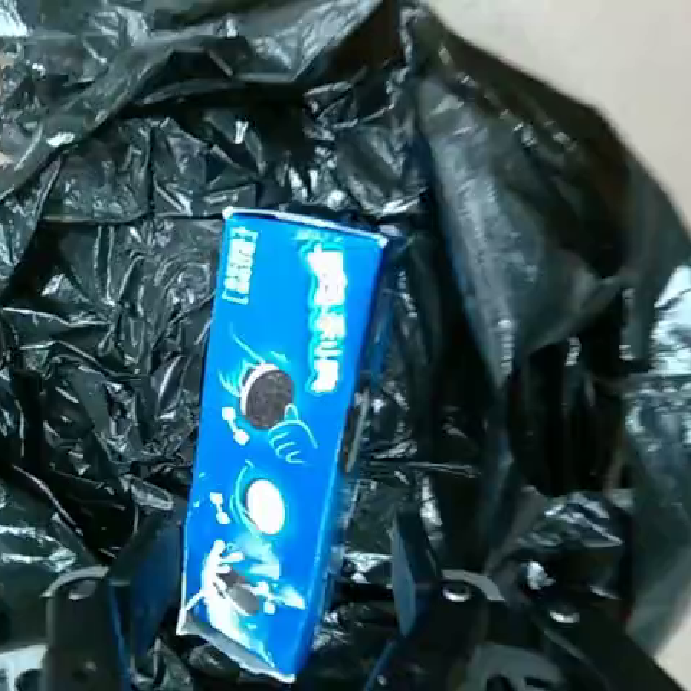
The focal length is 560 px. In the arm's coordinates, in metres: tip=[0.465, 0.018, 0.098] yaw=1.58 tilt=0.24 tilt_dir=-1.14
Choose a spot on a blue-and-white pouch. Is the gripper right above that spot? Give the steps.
Blue-and-white pouch: pixel (282, 431)
Where the gripper would land: (319, 473)
Error right in the image: about -0.013 m
Error up in the image: about 0.015 m
Image right, in the arm's axes = (cos(yaw), sin(yaw)) = (cos(1.58), sin(1.58)) = (-0.009, 1.000)
Image up, in the arm's axes = (-sin(yaw), cos(yaw)) = (-1.000, -0.009)
Move = error right * image right + error up * image up = -0.013 * (-0.009, 1.000) + 0.015 * (-1.000, -0.009) = (-0.015, -0.013) m
Goal = tip + move = (0.465, 0.018) + (-0.015, -0.013) = (0.450, 0.005) m
Distance to move = sqrt((-0.015)^2 + (-0.013)^2) = 0.01985 m
Lined up (within 0.02 m)? 0.01985 < 0.02, so yes
